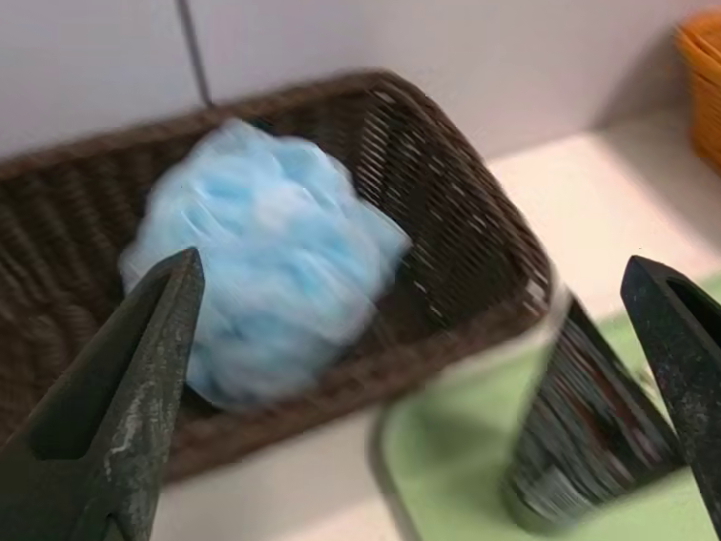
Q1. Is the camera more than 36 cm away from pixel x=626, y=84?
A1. Yes

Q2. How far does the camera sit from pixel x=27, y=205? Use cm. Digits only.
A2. 33.7

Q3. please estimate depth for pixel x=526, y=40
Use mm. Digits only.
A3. 407

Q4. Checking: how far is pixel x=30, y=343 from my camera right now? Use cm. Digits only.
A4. 36.2

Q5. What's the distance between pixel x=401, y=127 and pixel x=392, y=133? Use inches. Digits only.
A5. 0.3

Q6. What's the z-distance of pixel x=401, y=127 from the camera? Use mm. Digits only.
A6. 370

